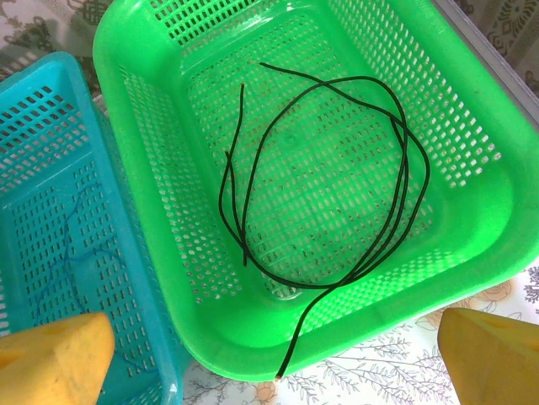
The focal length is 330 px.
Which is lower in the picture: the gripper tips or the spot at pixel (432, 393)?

the spot at pixel (432, 393)

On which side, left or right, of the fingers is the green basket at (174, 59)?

left

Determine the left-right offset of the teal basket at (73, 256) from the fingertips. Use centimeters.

23 cm to the left

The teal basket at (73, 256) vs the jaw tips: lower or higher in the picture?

higher

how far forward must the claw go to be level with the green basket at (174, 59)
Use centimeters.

34 cm

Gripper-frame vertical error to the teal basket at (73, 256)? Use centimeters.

15 cm down

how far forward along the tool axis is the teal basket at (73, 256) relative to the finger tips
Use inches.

10 in

